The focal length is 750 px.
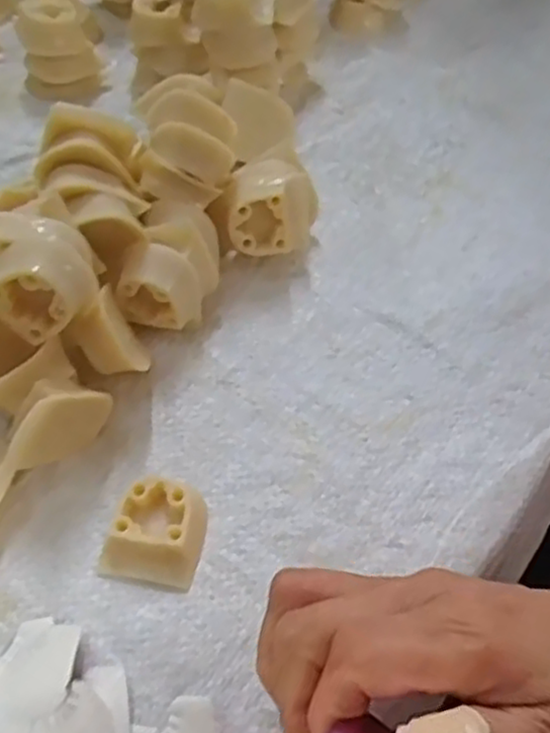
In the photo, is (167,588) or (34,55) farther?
(34,55)

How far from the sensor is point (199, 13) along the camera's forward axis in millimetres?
431

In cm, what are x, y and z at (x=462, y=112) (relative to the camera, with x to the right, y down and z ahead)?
(11.6, -15.5, 47.5)

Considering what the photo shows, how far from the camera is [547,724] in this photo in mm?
184

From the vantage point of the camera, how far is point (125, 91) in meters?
0.50

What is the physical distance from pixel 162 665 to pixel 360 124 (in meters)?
0.34

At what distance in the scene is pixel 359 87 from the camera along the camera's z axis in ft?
1.63

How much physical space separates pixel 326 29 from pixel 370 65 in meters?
0.06

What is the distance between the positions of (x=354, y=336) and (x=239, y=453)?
88 mm

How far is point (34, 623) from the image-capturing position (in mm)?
279

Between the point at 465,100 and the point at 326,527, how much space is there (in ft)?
1.00

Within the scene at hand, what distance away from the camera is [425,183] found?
0.45m

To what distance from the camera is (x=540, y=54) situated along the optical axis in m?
0.52

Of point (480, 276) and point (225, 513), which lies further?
point (480, 276)

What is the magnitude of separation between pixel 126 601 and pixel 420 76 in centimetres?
37.9

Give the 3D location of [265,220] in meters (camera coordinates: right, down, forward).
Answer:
(-0.005, -0.071, 0.374)

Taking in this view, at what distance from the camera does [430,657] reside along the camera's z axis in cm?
18.7

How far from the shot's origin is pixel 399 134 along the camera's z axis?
0.46 m

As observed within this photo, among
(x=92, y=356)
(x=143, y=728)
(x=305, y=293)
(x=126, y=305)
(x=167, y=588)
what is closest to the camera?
(x=143, y=728)

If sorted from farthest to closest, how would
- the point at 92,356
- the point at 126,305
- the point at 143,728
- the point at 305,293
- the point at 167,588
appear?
the point at 305,293 > the point at 126,305 > the point at 92,356 > the point at 167,588 > the point at 143,728

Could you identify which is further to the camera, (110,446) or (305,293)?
(305,293)

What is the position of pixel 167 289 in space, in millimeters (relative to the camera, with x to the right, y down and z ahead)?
(-48, -34, 340)

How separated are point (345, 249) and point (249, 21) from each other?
13.5 cm
